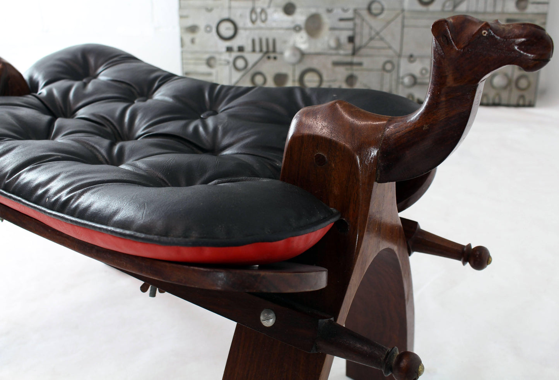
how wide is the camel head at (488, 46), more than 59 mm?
No.

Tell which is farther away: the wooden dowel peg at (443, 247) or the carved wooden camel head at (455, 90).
The wooden dowel peg.

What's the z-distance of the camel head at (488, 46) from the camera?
Approx. 26.0 in.

